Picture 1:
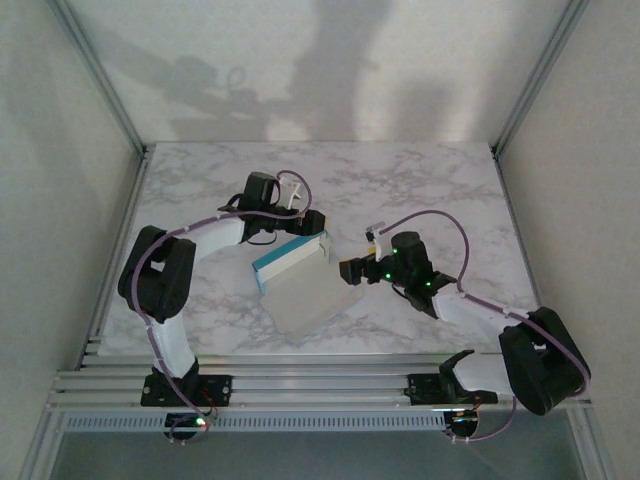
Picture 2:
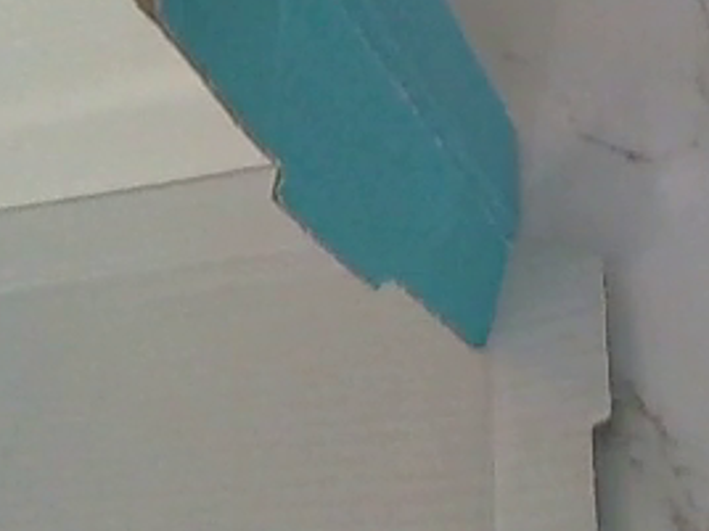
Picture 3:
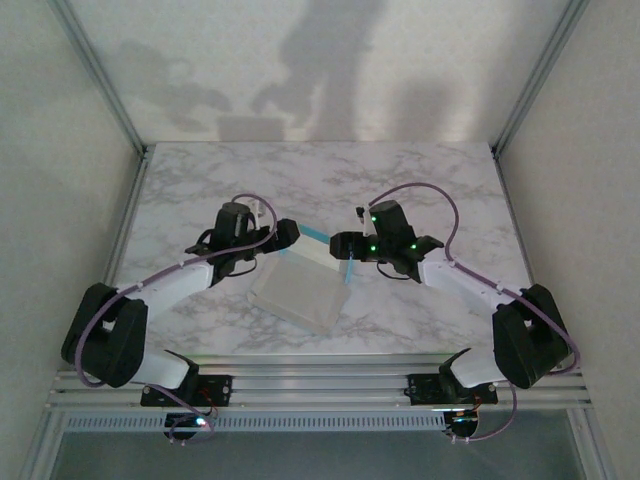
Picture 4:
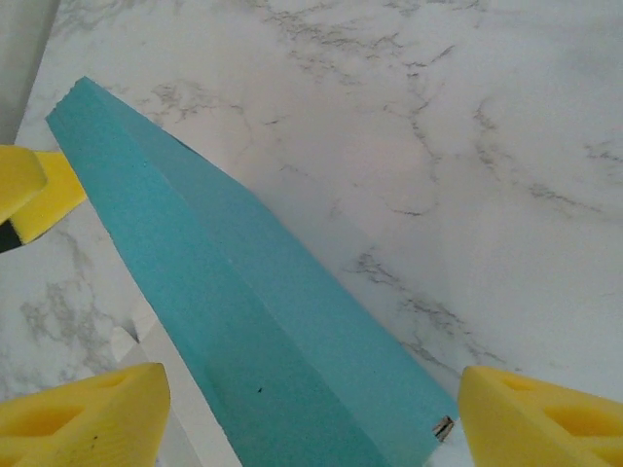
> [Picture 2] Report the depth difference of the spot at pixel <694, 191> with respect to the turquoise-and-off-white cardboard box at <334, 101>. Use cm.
5.6
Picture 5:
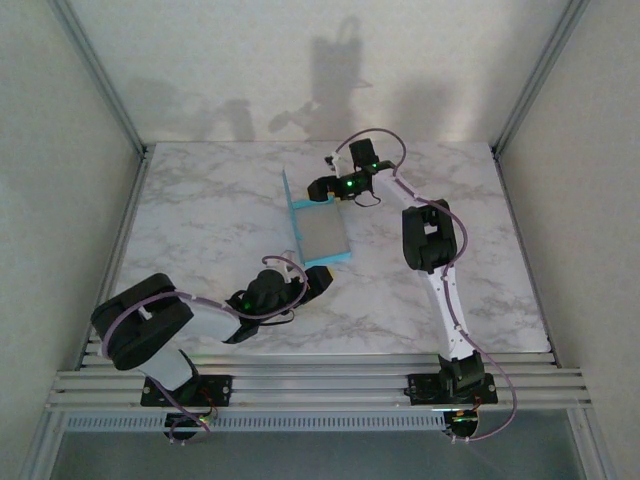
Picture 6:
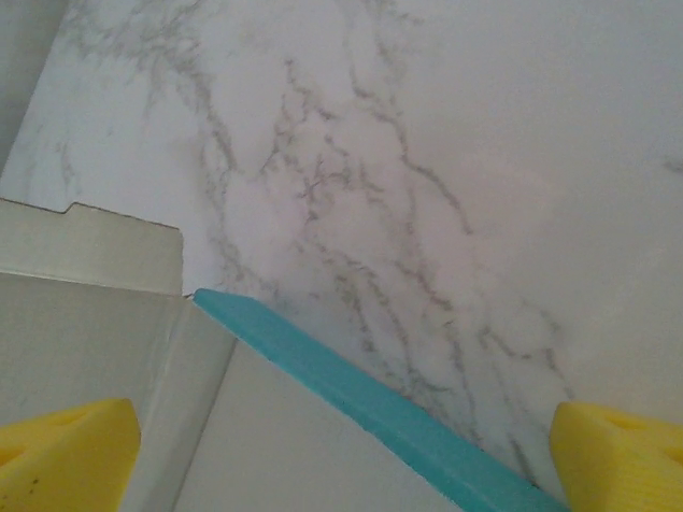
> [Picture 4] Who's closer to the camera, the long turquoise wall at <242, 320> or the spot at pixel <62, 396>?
spot at pixel <62, 396>
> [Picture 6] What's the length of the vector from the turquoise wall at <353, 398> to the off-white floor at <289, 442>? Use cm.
5.6
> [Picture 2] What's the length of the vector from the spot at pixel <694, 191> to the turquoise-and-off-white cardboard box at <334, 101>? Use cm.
9.3
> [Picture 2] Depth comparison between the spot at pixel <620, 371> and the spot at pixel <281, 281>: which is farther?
spot at pixel <281, 281>
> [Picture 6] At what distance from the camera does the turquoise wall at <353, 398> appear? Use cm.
10.7
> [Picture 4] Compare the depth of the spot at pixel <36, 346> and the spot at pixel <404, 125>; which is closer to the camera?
spot at pixel <404, 125>
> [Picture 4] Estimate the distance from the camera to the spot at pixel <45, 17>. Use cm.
56.7
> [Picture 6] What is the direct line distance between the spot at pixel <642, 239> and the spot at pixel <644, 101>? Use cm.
3.4
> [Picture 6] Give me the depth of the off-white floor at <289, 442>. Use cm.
14.9
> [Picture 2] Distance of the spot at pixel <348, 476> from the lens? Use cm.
21.7
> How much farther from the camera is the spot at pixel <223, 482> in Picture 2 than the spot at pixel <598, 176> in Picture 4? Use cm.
5.5
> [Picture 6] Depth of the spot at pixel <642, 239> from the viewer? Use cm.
9.6
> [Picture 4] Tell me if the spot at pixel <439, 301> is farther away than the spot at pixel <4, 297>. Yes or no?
No
